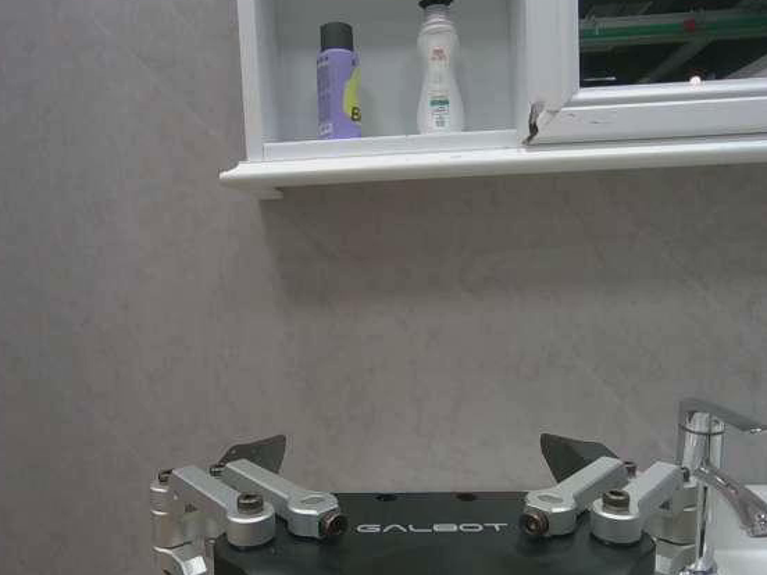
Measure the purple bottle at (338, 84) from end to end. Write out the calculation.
Physical size ≈ 11.9 cm
Edges: (336, 22), (340, 137)
Size in the image = √((340 − 336)² + (137 − 22)²) = 115 px
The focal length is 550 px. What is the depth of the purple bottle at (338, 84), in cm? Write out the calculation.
Depth = focal length × physical size / size in the image = 550 × 11.9 / 115 = 56.9 cm
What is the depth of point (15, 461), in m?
0.713
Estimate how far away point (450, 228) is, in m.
0.633
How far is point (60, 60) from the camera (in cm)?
65.5
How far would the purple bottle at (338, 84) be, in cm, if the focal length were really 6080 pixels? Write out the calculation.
Depth = focal length × physical size / size in the image = 6080 × 11.9 / 115 = 629.1 cm
